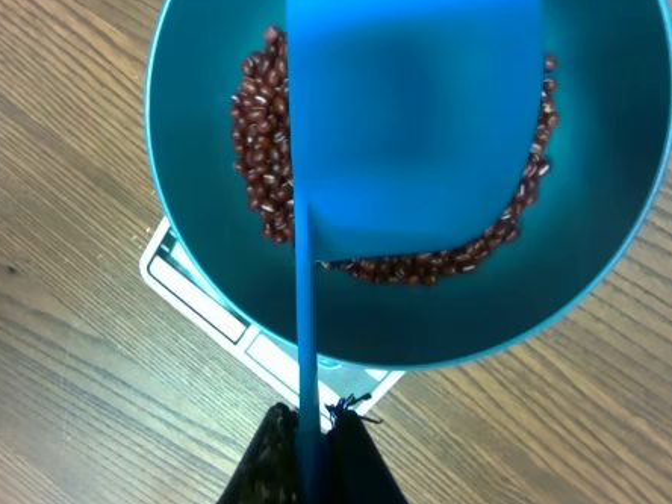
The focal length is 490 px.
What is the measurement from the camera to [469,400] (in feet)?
0.89

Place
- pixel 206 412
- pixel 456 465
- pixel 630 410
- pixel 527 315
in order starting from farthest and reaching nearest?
pixel 206 412 > pixel 456 465 > pixel 630 410 > pixel 527 315

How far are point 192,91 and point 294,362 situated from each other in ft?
0.49

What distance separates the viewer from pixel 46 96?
0.28 meters

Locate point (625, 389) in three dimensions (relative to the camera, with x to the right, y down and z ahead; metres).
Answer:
(0.151, 0.072, 0.256)

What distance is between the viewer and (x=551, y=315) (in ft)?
0.51

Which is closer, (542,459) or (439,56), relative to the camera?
(439,56)

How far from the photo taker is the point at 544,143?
0.671 ft

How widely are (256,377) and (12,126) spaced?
0.21 metres

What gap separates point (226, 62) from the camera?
7.82 inches

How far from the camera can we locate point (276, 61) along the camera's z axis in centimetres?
20.1

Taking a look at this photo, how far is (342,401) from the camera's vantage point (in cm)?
26.6

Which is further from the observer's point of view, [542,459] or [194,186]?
[542,459]

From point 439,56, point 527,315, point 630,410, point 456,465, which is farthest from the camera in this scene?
point 456,465

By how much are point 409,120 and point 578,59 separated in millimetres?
124

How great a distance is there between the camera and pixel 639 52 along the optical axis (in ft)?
0.49

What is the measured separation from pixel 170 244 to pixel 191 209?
0.306 feet

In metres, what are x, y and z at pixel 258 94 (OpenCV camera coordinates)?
(-0.032, -0.065, 0.201)

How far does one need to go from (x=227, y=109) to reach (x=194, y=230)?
59 millimetres

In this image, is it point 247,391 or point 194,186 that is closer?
point 194,186

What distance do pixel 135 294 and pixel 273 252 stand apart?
5.17 inches

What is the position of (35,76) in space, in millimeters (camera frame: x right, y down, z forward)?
(-177, -104, 284)

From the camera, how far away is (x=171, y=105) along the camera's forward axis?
17.8cm
